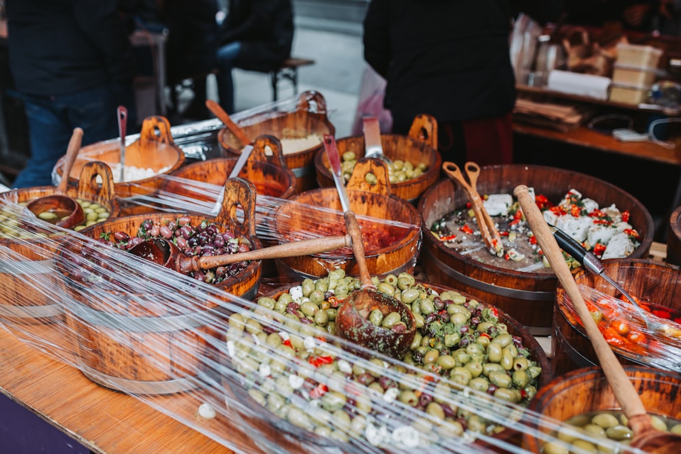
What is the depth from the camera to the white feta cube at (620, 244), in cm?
211.9
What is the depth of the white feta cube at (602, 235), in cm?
228.5
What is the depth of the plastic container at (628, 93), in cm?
460.5
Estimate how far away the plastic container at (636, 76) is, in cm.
455.9
